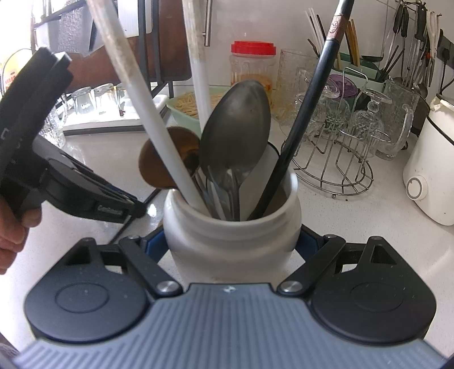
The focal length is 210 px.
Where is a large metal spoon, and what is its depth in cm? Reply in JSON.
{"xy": [235, 133], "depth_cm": 8.7}
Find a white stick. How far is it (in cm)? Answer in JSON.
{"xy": [159, 138], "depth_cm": 7.2}
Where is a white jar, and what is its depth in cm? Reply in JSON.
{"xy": [210, 250], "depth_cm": 8.8}
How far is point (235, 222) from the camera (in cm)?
8.2
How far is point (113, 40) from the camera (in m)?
0.048
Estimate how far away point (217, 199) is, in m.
0.097
